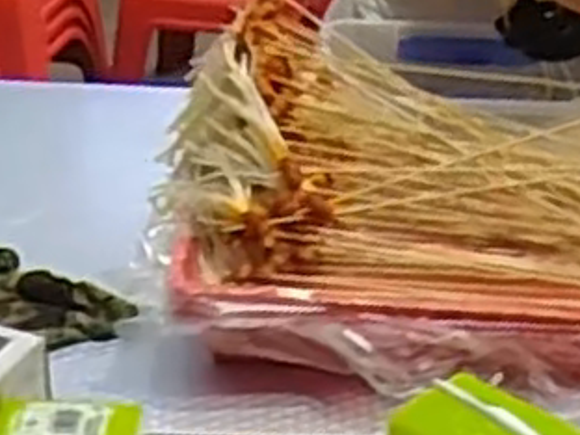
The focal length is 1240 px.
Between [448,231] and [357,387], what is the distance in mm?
160

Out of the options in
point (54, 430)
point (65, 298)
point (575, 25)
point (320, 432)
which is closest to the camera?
point (54, 430)

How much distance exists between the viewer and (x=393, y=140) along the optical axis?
3.111 ft

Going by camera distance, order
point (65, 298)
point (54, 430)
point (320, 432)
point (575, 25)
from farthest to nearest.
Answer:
1. point (575, 25)
2. point (65, 298)
3. point (320, 432)
4. point (54, 430)

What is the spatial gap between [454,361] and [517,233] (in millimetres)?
148

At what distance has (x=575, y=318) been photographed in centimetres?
83.9

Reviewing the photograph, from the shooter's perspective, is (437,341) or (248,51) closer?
(437,341)

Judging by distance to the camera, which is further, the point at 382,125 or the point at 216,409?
the point at 382,125

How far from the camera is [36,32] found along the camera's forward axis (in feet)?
7.258

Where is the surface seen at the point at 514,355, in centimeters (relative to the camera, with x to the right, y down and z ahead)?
(15.1, 9.3, 83.3)

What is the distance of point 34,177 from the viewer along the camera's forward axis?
1.269m

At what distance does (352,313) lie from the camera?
819 millimetres

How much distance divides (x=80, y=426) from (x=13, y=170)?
58.9cm

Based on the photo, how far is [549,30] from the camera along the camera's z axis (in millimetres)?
1152

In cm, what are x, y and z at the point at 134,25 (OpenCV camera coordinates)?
(-32.1, -39.9, 257.7)

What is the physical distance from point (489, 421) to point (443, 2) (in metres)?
0.738

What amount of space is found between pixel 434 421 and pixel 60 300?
0.317 m

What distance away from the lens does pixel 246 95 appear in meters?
0.908

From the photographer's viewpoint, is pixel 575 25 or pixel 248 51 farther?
pixel 575 25

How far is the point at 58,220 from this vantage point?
1.249m

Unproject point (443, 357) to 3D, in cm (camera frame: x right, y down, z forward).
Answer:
(10.1, 9.2, 81.5)

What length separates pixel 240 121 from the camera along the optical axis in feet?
2.973

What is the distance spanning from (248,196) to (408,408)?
21.7cm
